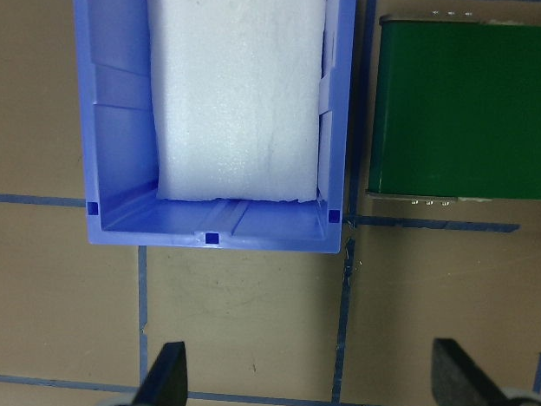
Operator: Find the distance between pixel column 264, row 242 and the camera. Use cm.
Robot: 31.2
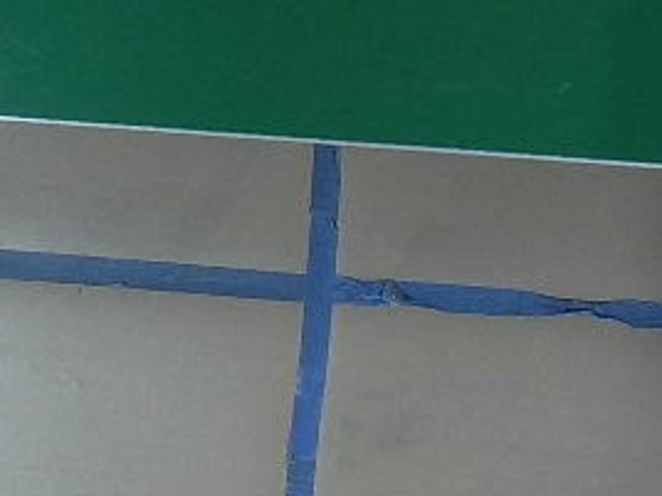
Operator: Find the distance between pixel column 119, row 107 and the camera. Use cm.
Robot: 32.8
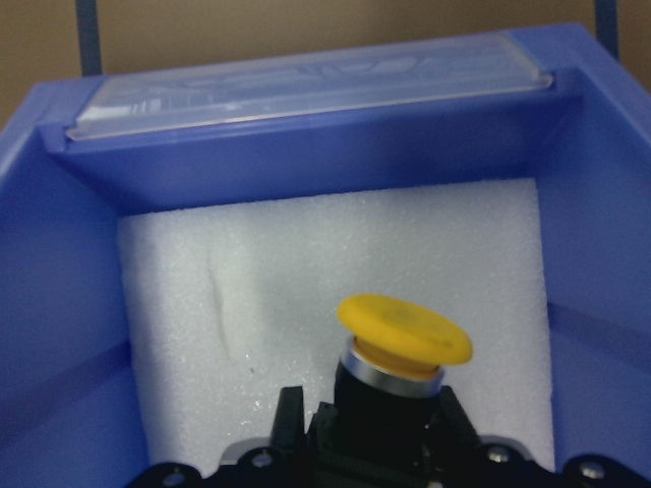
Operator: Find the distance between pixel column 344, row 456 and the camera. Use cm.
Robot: 12.0
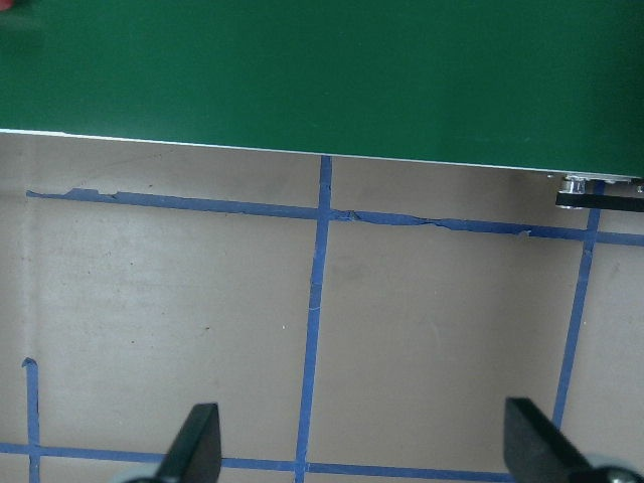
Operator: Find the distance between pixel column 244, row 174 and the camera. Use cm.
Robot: 39.8
